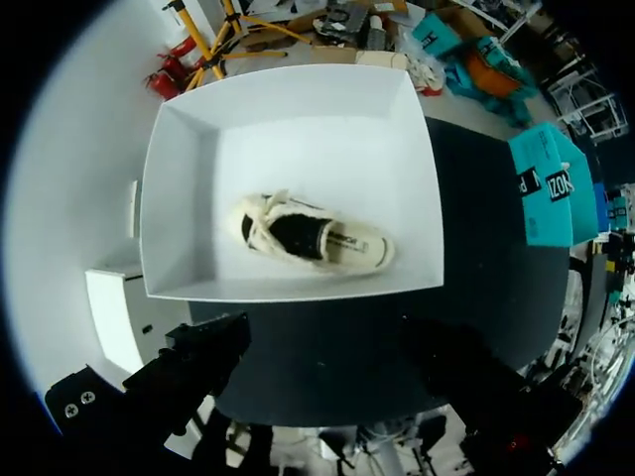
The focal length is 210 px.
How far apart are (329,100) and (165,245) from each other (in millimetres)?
349

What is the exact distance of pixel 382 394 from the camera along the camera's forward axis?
0.348 m

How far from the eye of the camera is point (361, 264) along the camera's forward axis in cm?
32.4

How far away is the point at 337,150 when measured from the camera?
1.112ft

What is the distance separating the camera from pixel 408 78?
0.673 feet

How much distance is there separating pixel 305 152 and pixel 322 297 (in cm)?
25.1

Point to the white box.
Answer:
(178, 198)

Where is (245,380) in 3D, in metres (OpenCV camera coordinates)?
(-0.162, 0.283, 0.346)

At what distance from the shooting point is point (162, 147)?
22.9cm

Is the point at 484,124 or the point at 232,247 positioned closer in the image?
the point at 232,247

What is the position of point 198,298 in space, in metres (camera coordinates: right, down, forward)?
(-0.151, 0.067, 0.215)

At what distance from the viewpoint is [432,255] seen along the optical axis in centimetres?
23.0

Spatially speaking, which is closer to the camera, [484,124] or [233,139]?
[233,139]

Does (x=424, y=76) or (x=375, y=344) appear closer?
(x=375, y=344)

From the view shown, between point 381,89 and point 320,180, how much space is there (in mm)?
186

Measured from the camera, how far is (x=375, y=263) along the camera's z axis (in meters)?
0.325

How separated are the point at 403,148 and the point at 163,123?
0.383 metres

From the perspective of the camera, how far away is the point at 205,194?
0.339 m
